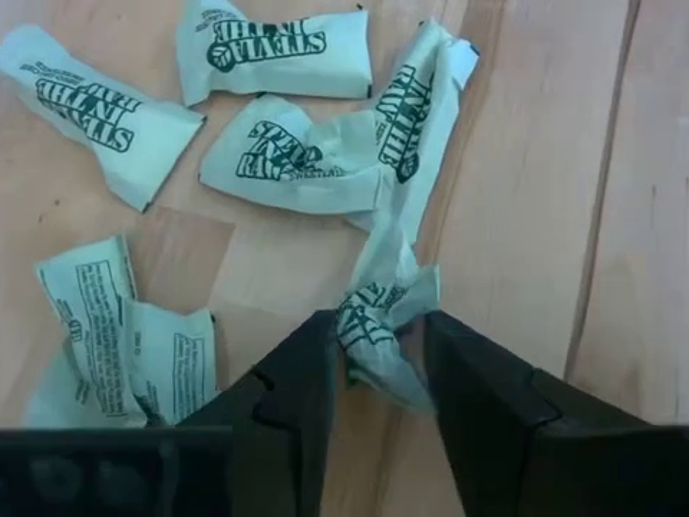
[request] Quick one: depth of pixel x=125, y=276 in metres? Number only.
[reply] 0.12
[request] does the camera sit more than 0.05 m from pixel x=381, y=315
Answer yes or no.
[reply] yes
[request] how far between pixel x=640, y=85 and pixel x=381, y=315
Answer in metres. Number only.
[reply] 0.09
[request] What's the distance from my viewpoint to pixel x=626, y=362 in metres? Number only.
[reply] 0.10
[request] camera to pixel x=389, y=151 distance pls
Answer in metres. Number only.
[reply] 0.12
